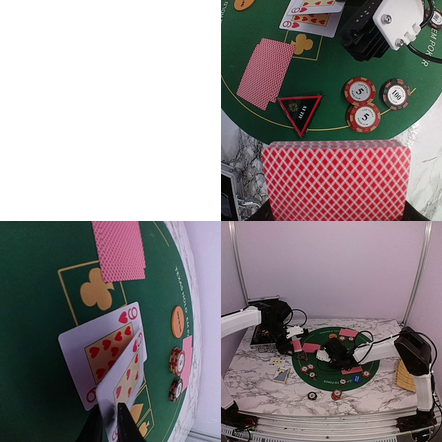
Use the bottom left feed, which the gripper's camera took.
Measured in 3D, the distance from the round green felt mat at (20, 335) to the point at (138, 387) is 12 centimetres.
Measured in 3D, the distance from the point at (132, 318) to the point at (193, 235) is 36 centimetres.
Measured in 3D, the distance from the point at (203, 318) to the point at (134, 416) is 36 centimetres.
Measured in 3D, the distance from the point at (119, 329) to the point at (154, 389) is 11 centimetres.
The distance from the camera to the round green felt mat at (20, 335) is 7 centimetres.
